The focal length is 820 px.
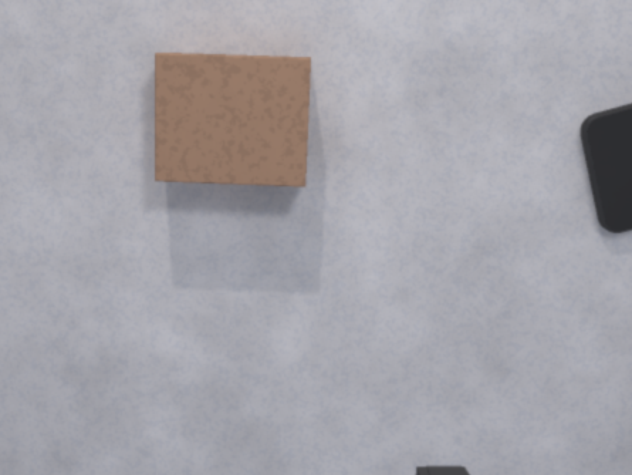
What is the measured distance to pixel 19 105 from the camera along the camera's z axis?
17.91 inches

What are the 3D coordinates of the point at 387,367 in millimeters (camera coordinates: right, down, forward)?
(42, 78, 494)

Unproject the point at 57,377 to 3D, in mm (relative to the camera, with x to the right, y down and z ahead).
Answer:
(-158, 85, 493)

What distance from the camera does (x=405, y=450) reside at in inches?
19.94

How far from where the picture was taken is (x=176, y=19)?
1.462 ft

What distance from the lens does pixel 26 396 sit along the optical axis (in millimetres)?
495

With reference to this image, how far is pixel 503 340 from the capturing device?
49.1cm

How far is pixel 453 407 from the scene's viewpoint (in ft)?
1.64

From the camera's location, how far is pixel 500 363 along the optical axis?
49.4cm

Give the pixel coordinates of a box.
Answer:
[232,118]

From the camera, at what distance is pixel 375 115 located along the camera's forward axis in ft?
1.51
